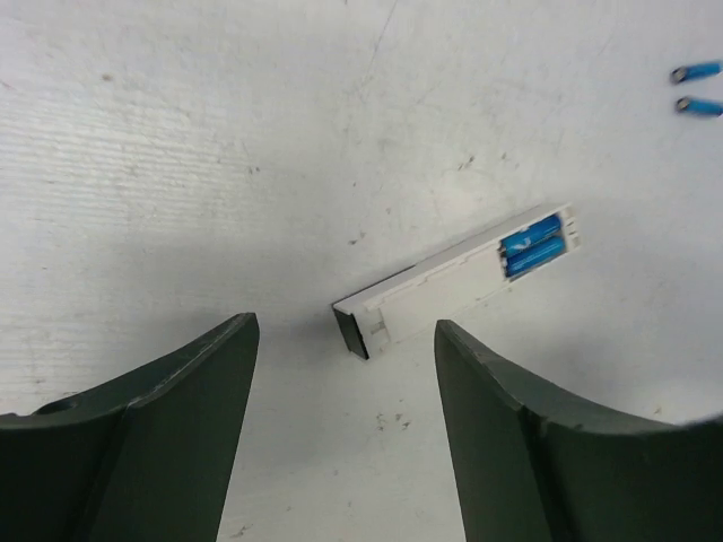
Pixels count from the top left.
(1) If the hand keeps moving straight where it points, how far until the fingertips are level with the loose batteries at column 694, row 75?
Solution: 230 mm
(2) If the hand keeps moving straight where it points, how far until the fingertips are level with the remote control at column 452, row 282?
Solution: 59 mm
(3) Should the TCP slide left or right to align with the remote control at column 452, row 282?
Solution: Right
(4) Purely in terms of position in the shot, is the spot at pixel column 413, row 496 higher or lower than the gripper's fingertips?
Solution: Lower
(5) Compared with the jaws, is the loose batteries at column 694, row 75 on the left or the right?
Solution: Right
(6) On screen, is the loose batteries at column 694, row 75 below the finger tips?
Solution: No
